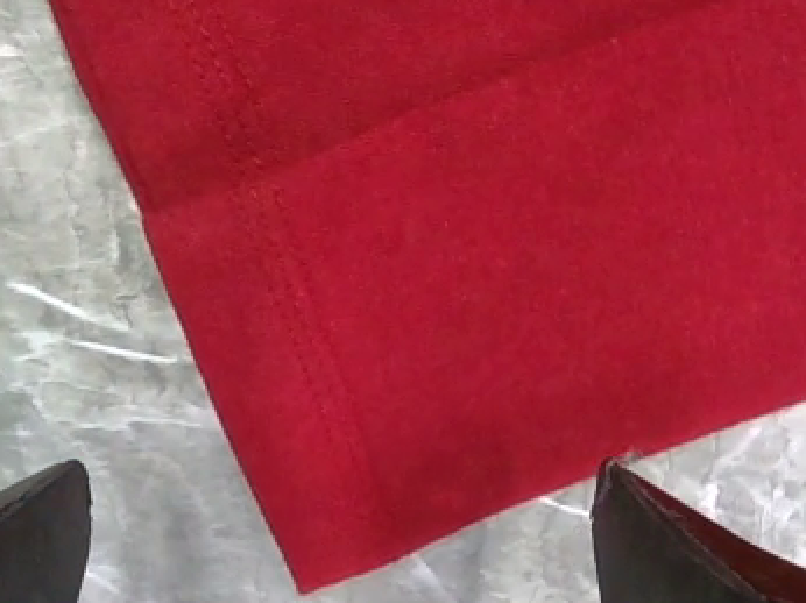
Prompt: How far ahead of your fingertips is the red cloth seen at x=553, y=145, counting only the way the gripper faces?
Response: 61 mm

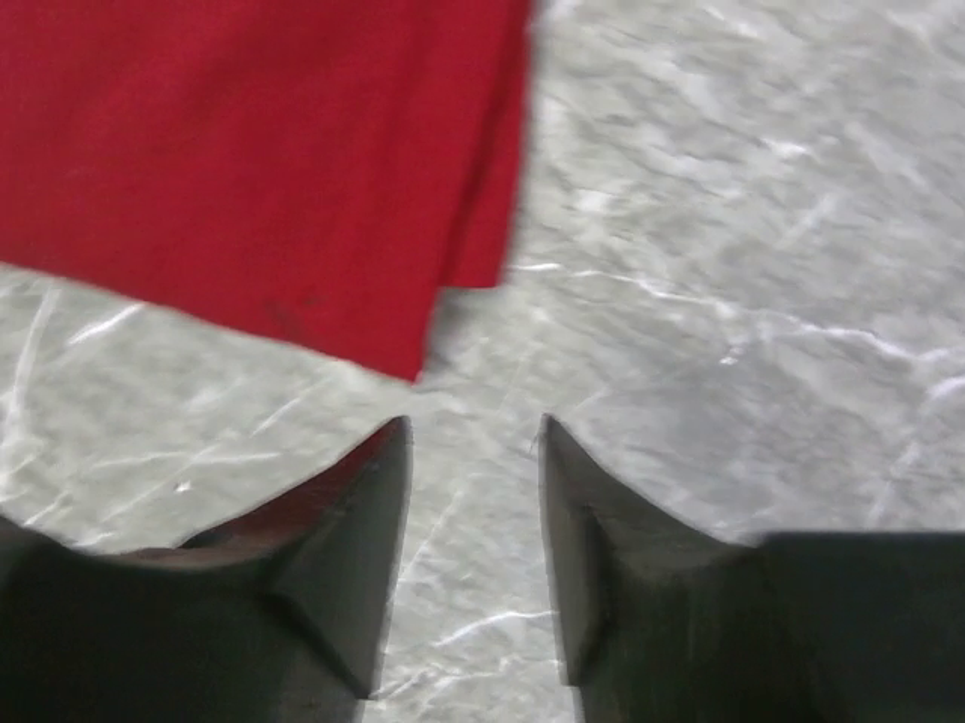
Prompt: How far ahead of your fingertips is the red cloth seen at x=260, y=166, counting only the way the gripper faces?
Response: 111 mm

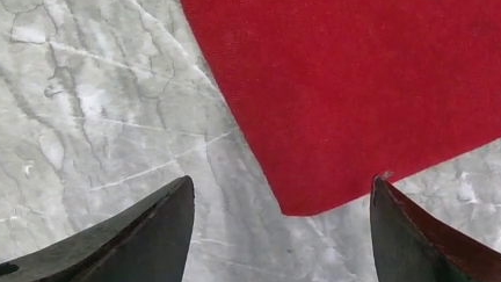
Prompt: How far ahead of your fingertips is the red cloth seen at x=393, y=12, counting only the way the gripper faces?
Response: 51 mm

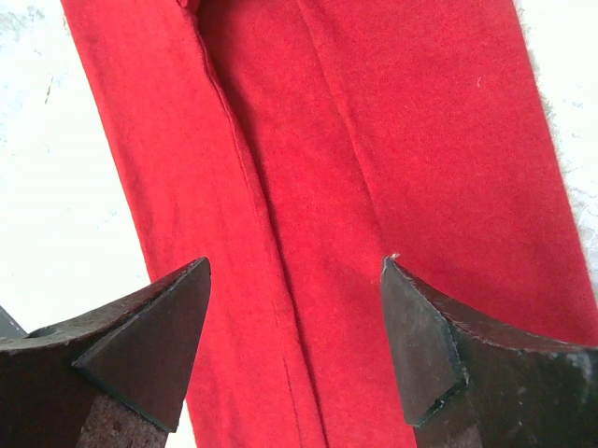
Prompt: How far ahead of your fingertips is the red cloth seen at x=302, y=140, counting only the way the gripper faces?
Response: 92 mm

